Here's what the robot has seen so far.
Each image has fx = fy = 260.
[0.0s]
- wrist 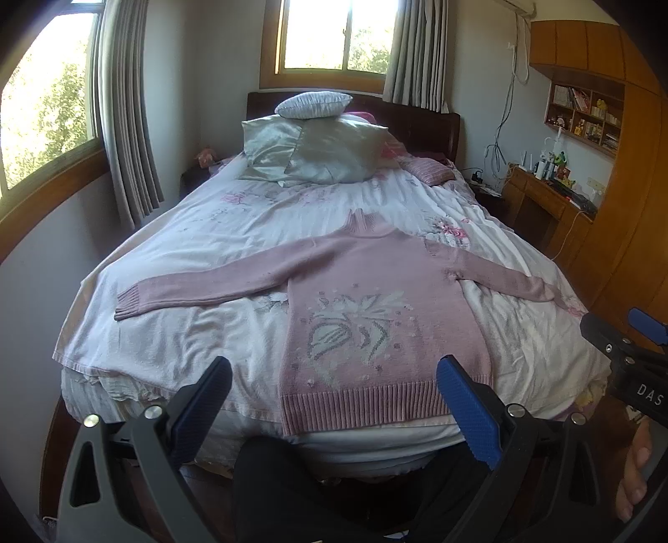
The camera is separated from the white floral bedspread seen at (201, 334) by 0.457 m.
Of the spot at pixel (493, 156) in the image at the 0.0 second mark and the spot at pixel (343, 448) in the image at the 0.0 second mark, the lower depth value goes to the spot at pixel (343, 448) in the image at the 0.0 second mark.
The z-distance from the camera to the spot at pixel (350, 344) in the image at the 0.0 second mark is 0.490 m.
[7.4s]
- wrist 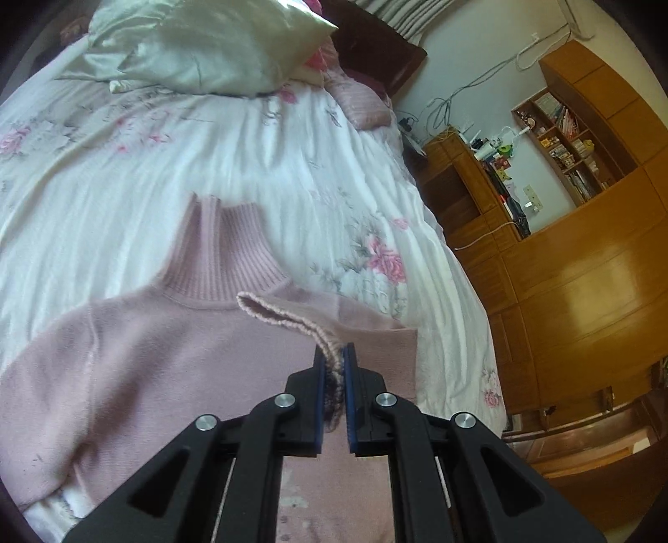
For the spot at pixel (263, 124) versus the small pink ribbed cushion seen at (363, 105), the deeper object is the small pink ribbed cushion seen at (363, 105).
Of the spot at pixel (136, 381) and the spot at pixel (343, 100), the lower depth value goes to the spot at pixel (136, 381).
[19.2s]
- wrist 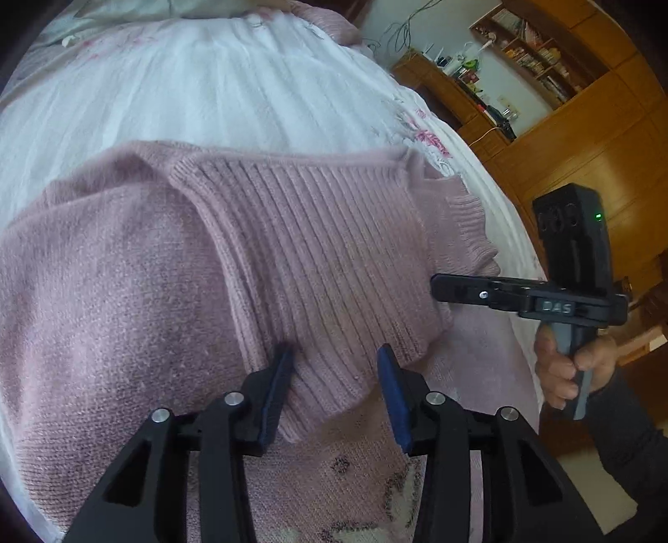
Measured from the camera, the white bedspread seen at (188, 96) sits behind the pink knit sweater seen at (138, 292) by 0.064 m.
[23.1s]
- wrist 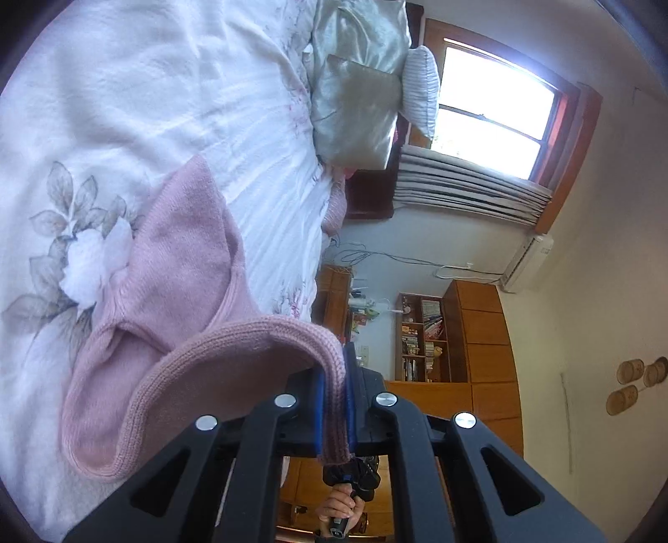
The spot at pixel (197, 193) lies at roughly 0.204 m from the camera.
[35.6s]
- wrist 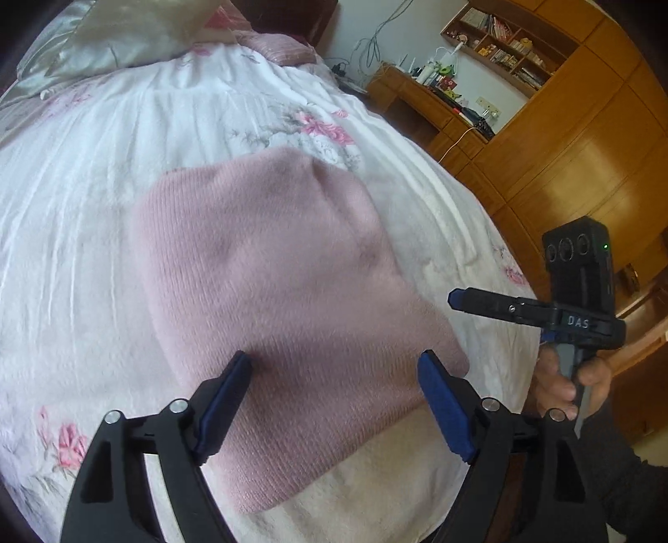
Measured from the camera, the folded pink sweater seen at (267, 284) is 0.146 m away.
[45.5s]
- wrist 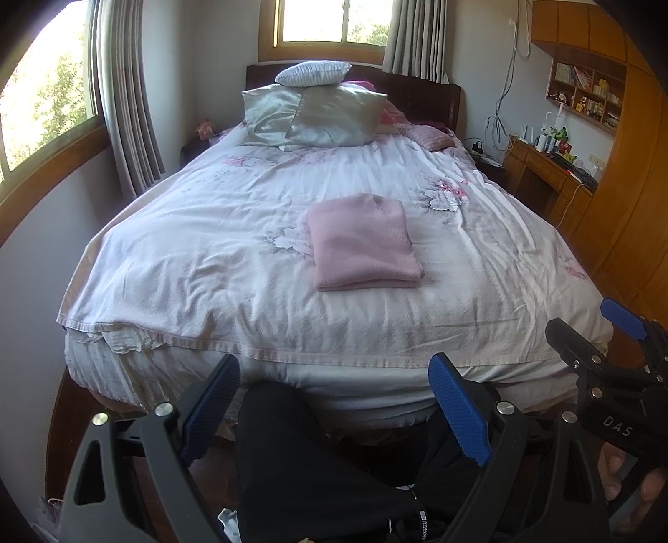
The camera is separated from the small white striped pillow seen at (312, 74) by 0.964 m.
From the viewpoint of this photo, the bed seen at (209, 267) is 0.496 m away.
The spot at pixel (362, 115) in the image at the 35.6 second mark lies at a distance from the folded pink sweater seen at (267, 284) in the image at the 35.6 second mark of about 0.656 m.
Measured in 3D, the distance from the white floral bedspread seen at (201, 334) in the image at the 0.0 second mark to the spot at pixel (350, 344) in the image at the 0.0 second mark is 0.299 m.
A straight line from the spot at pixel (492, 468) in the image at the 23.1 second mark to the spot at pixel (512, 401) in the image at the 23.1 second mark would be 2.649 m long.
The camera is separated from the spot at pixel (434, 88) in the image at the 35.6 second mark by 1.599 m.
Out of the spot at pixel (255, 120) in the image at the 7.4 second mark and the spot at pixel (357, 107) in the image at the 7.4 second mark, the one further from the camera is the spot at pixel (357, 107) in the image at the 7.4 second mark.
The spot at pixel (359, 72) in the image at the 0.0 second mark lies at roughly 1.598 m from the camera.
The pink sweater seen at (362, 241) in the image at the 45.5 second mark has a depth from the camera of 0.534 m.
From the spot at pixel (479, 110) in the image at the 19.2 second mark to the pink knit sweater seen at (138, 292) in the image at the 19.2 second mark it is 2.076 m.
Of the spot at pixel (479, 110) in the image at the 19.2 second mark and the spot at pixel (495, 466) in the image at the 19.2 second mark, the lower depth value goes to the spot at pixel (495, 466) in the image at the 19.2 second mark.
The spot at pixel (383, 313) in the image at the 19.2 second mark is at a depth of 0.144 m.
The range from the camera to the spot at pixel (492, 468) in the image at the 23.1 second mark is 0.048 m.
